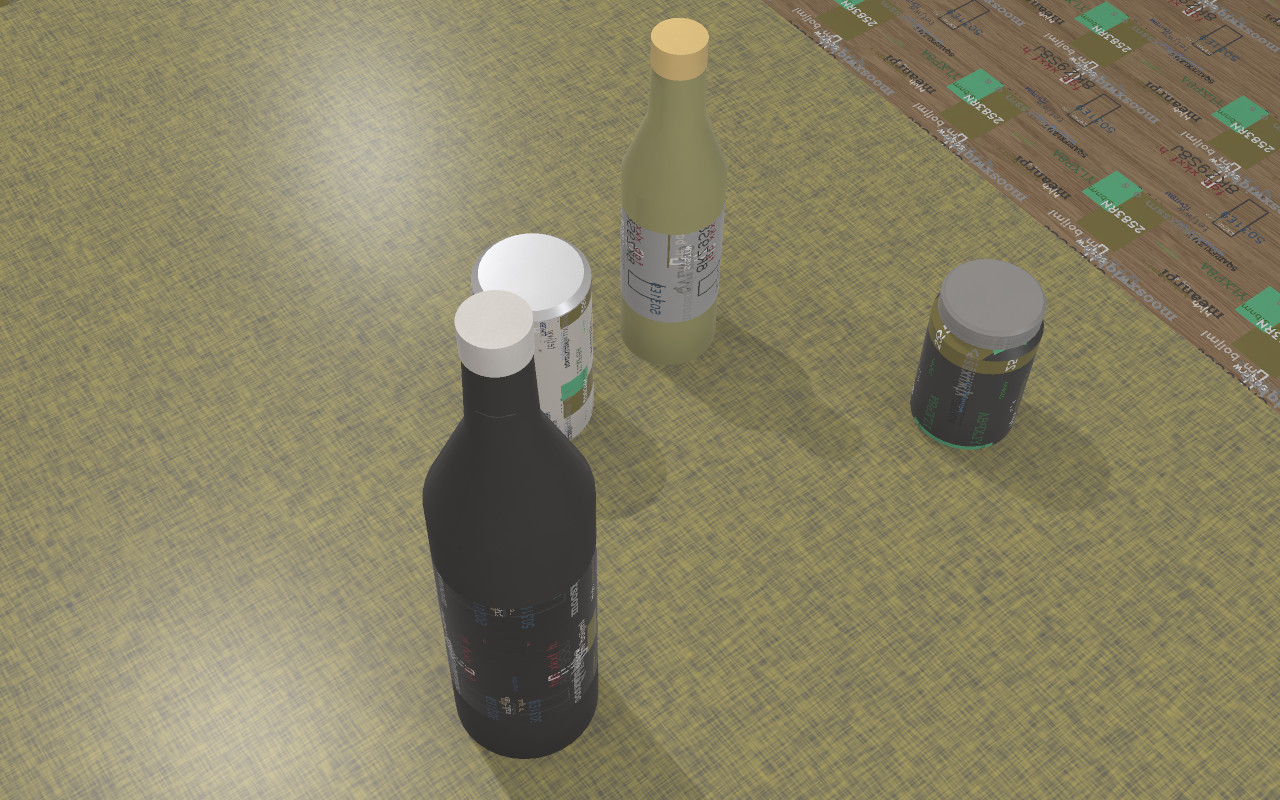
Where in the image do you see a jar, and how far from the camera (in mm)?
(978, 353), 874 mm

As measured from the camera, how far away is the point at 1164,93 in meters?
2.572

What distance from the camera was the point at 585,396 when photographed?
924 millimetres

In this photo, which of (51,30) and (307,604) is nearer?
(307,604)

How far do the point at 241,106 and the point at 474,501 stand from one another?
57.1 centimetres

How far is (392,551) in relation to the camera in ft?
2.935

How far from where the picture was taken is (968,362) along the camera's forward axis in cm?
87.9

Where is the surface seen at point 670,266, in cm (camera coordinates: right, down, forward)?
(1.8, -7.7, 91.2)

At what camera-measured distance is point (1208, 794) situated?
0.810m

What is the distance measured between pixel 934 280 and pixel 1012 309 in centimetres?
16.2

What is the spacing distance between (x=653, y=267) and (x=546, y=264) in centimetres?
7.7

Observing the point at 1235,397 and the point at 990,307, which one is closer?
the point at 990,307

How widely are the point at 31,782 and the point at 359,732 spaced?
0.545ft

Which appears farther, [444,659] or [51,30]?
[51,30]

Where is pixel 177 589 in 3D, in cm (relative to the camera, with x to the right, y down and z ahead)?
(-25.6, 10.5, 87.7)

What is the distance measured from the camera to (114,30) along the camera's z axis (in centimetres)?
117.4

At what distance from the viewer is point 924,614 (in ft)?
2.867

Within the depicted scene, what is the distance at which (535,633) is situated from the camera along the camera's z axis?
2.359 ft
